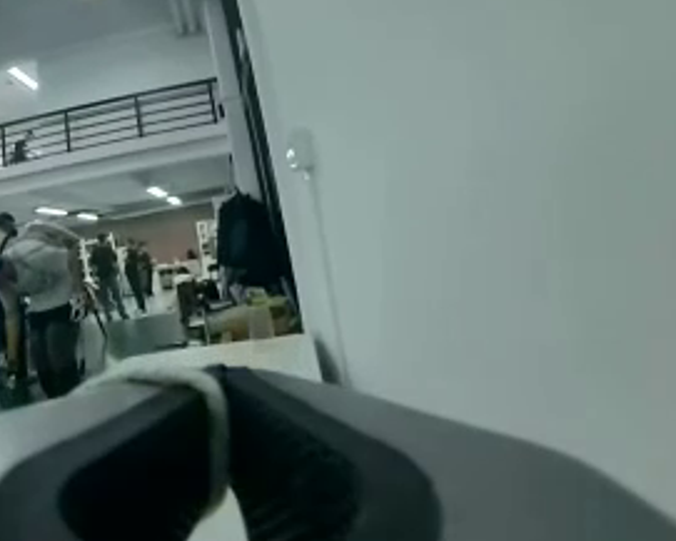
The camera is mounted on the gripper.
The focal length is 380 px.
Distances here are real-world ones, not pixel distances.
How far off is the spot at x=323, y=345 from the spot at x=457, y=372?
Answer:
Approx. 26.2 inches
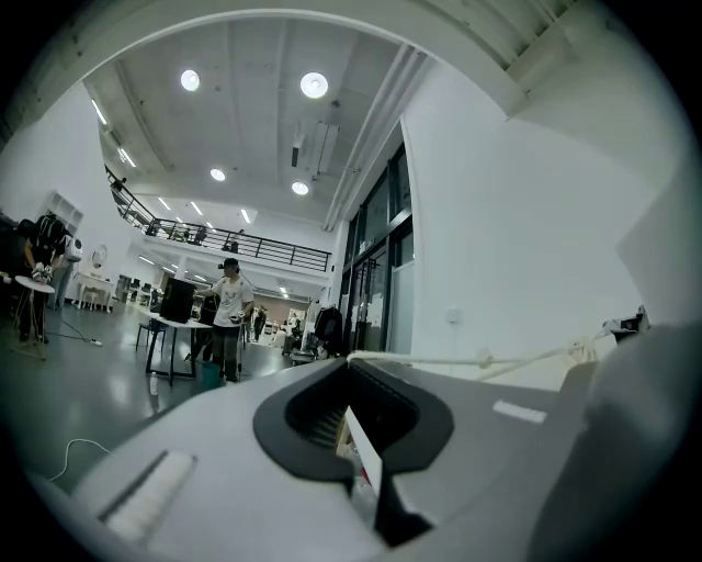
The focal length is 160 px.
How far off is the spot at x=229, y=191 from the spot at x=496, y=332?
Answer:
Approx. 328.3 inches
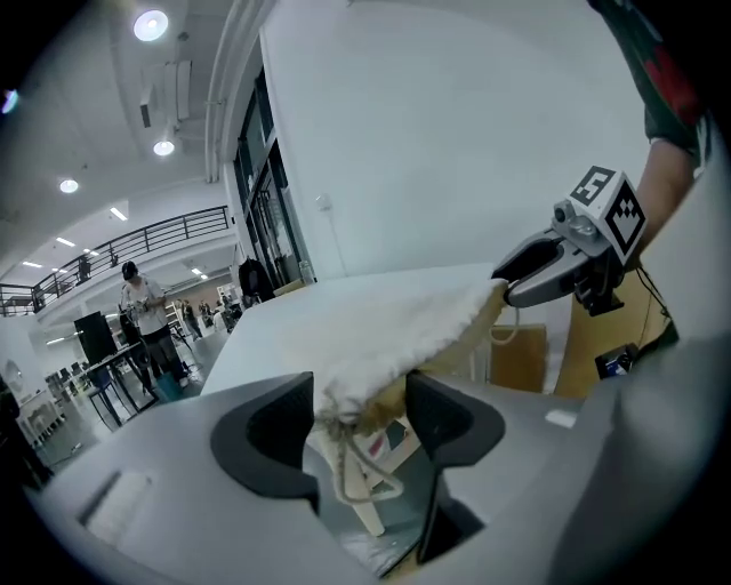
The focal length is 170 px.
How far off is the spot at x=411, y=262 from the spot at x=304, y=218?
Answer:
Approx. 36.7 inches
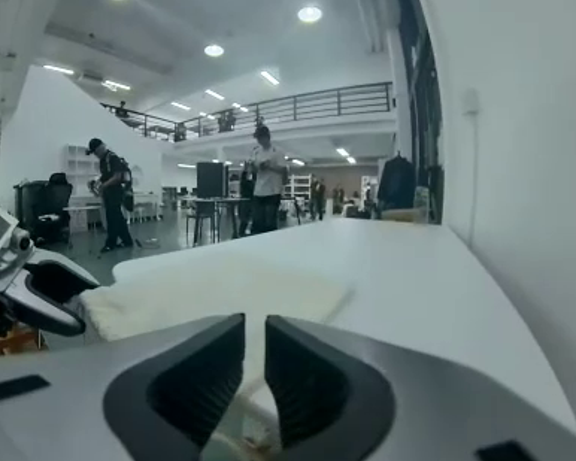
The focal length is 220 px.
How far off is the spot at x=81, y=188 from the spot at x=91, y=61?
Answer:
Approx. 237.9 inches
